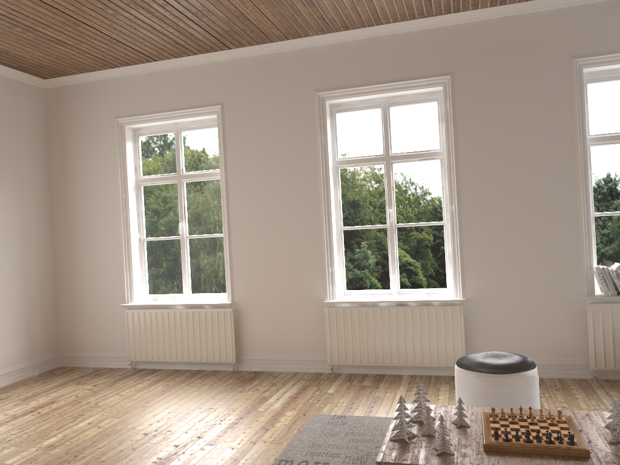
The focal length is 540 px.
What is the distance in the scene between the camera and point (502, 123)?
452 centimetres

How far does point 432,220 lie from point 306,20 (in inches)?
81.5

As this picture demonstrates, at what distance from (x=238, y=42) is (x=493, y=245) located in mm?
2920

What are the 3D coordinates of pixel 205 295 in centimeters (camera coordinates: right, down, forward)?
(-108, 65, 554)

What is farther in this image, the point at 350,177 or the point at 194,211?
the point at 194,211

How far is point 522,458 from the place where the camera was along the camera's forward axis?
2.28 m

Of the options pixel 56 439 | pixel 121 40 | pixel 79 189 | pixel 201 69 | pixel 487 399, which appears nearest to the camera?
pixel 487 399

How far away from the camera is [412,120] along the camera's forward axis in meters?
4.94

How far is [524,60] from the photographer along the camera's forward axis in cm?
446

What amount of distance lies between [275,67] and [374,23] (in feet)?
3.29

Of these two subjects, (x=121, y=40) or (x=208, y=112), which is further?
(x=208, y=112)

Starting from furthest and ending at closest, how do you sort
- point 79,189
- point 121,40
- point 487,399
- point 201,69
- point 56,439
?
point 79,189, point 201,69, point 121,40, point 56,439, point 487,399

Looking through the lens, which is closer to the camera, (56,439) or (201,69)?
(56,439)

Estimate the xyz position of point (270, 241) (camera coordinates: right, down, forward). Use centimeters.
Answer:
(-38, 8, 513)

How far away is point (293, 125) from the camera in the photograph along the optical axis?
5043mm

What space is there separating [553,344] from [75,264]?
4.76m

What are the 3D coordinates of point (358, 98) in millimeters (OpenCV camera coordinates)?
(443, -1234, 4942)

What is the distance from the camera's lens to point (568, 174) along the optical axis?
14.4 ft

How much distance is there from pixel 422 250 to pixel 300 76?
6.47 feet

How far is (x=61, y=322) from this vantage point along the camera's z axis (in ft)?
19.1

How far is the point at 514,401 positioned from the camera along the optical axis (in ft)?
10.6

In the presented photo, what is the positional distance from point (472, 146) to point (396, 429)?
9.21ft

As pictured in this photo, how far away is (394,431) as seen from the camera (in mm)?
2658
